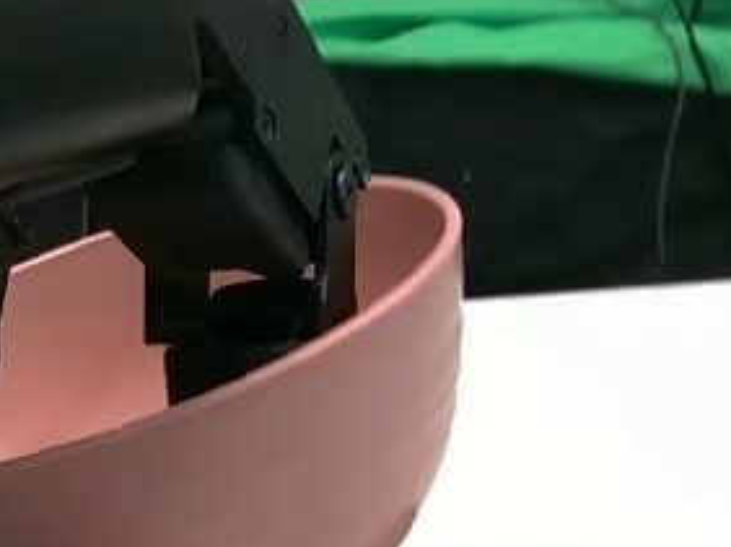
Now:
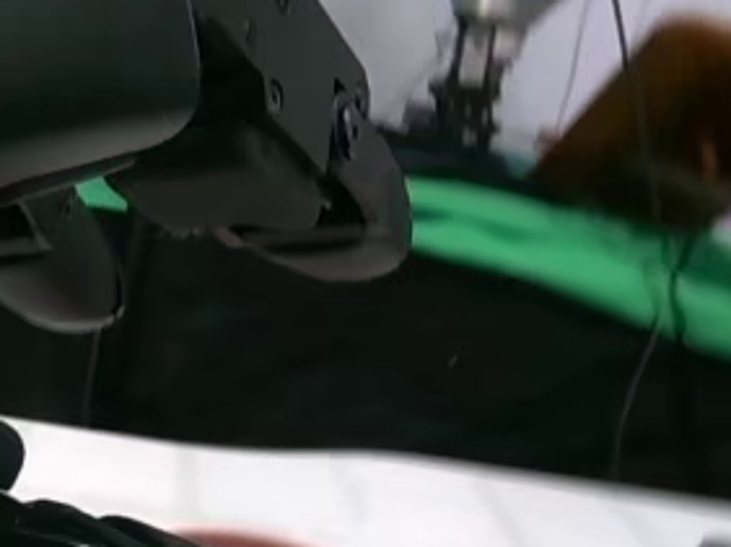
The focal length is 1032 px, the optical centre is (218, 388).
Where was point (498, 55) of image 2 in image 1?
out of view
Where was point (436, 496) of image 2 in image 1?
[485, 338]
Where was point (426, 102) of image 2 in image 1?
out of view
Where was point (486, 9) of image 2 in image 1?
out of view
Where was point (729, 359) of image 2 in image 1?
out of view
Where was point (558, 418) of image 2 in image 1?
[592, 211]
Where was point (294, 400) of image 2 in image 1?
hidden
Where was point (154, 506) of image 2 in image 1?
hidden
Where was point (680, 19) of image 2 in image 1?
out of view
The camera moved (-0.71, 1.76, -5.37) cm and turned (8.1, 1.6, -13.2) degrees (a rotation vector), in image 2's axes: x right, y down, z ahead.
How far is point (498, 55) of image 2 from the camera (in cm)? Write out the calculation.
Same point in image 1: out of view, so can't triangulate
Depth by eye ≈ 124.2 cm
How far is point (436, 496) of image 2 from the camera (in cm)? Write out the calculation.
Same point in image 1: (485, 338)
Lens distortion: small
Corrected for the turn = (485, 338) rotated by (-8.1, -1.6, 13.2) degrees = (444, 542)
Parallax in y = 542 - 496 = 46 px
Pixels from centre = 542 - 388 = 154 px
Depth = (focal length * move down - pixels from centre * move ahead) / parallax = (1032 * 1.76 - 154 * (-5.37)) / 46 = (1816.32 - (-826.98)) / 46 = 2643.3 / 46 = 57.5 cm
